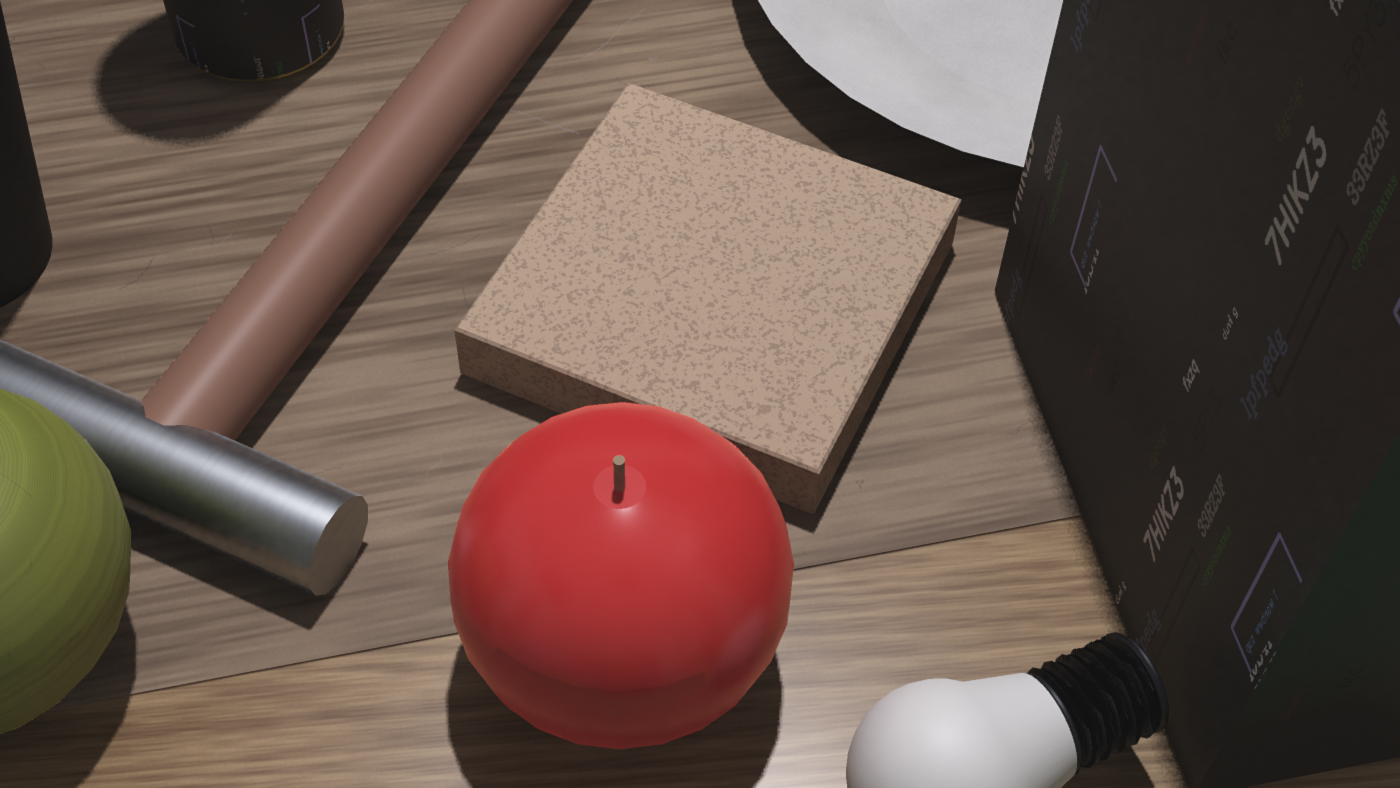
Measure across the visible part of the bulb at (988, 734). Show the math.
Actual size ≈ 7.6 cm
Edge pixels: (846, 770), (1165, 690)
Size in the image = √((1165 − 846)² + (770 − 690)²) = 329 px
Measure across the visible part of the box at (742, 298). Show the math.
Actual size ≈ 10.6 cm
Edge pixels: (535, 216), (892, 358)
Size in the image = √((892 − 535)² + (358 − 216)²) = 384 px
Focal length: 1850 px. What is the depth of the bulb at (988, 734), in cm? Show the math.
Depth = focal length × actual size ÷ size in the image = 1850 × 7.6 ÷ 329 = 42.7 cm
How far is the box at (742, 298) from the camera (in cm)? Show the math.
Depth = focal length × actual size ÷ size in the image = 1850 × 10.6 ÷ 384 = 51.1 cm
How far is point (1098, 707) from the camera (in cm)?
41.8
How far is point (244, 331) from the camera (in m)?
0.483
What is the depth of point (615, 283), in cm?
50.1
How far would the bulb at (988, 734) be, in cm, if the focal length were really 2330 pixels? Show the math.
Depth = focal length × actual size ÷ size in the image = 2330 × 7.6 ÷ 329 = 53.8 cm
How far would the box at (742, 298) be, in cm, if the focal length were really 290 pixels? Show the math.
Depth = focal length × actual size ÷ size in the image = 290 × 10.6 ÷ 384 = 8.0 cm
